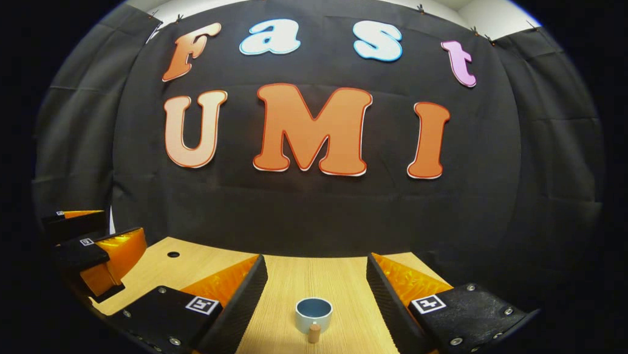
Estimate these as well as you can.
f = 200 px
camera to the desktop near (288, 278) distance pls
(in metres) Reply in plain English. Along the camera's viewing axis, the desktop near (288, 278) is 0.531m out.
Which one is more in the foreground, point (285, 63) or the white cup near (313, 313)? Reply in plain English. Between point (285, 63) and the white cup near (313, 313), the one that comes first in depth is the white cup near (313, 313).
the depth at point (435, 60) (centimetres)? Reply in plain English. Along the camera's viewing axis, point (435, 60) is 52.4cm out.
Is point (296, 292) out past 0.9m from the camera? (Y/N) N
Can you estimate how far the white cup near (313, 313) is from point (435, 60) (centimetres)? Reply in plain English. Taking depth into account, point (435, 60) and the white cup near (313, 313) are 100.5cm apart.
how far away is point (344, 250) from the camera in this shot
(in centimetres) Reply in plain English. The depth of point (344, 250) is 67.2cm.
